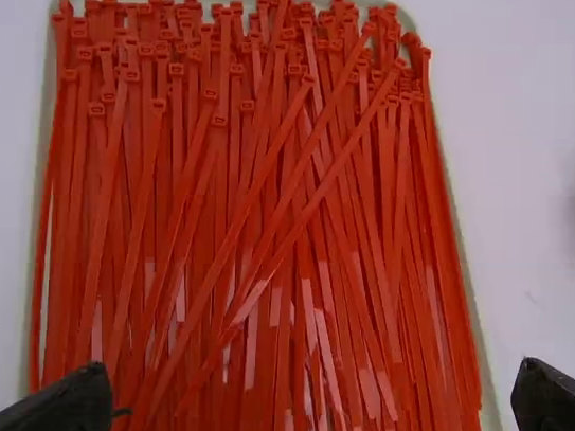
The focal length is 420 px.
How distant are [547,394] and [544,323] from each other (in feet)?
0.78

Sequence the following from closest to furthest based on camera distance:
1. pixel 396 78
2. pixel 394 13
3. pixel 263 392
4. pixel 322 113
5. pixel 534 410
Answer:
pixel 534 410, pixel 263 392, pixel 322 113, pixel 396 78, pixel 394 13

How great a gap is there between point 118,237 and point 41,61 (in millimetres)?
133

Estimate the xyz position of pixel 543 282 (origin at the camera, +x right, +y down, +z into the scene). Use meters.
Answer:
(0.184, 0.048, 0.283)

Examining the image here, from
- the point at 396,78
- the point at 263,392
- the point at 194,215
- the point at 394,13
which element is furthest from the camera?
the point at 394,13

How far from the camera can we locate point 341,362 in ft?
0.76

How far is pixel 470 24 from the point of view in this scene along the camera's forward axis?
1.158ft

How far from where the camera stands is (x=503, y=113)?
32.6 cm

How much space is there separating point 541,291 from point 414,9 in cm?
25.0

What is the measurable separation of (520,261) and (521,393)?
22.9 cm

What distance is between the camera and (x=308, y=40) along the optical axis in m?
0.29

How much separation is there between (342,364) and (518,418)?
0.489ft

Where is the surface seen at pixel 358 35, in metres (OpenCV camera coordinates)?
(0.054, -0.136, 0.315)

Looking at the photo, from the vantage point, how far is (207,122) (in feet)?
0.87

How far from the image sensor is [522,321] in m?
0.27

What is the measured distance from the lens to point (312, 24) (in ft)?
1.00

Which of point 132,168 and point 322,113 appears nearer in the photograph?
point 132,168

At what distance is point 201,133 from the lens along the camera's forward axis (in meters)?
0.26

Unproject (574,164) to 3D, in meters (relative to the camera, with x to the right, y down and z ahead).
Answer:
(0.232, -0.041, 0.320)

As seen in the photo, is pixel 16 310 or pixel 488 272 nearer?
pixel 16 310

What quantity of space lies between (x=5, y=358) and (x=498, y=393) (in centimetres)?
28.8

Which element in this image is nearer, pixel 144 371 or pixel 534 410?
pixel 534 410

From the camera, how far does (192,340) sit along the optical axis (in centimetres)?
22.8
